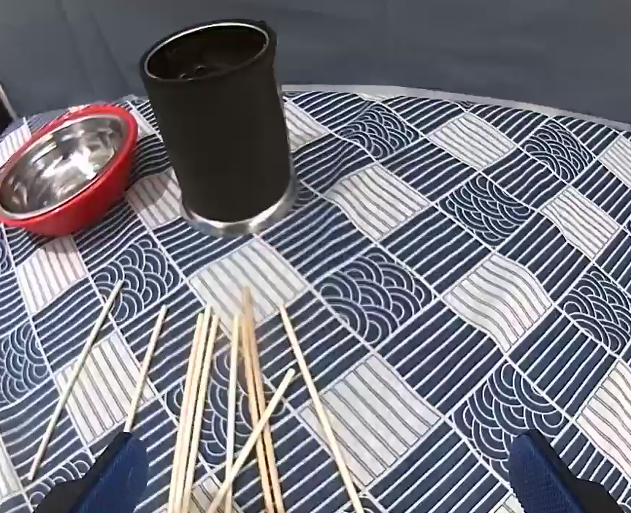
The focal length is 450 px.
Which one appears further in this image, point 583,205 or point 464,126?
point 464,126

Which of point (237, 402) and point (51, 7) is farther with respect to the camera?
point (51, 7)

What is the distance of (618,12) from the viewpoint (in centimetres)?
36.6

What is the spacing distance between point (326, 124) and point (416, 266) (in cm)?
21.7

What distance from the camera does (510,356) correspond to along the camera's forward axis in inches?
12.63

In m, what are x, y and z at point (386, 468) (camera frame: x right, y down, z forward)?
(0.049, 0.144, 0.280)

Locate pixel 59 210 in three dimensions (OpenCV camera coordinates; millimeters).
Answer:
(-235, -49, 366)

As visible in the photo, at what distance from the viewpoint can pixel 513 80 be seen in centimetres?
48.4

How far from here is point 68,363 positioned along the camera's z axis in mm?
339

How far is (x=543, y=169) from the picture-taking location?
1.455ft

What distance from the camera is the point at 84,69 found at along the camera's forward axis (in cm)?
53.5

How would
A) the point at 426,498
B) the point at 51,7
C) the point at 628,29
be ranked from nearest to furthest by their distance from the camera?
the point at 426,498 → the point at 628,29 → the point at 51,7

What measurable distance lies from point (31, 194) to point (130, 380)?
0.875 feet

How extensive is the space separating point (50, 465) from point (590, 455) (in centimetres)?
42.4

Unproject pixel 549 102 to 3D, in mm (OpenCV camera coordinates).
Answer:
(294, -204, 494)

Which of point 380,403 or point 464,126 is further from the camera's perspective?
point 464,126

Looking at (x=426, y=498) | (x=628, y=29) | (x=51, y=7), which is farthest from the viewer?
(x=51, y=7)

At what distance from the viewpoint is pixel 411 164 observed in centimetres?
45.2

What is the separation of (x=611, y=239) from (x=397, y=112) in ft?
0.900

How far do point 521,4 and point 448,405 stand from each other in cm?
42.2

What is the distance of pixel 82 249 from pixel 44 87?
34.0 centimetres

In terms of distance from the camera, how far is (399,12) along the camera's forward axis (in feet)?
1.454

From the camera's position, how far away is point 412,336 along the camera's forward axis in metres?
0.338
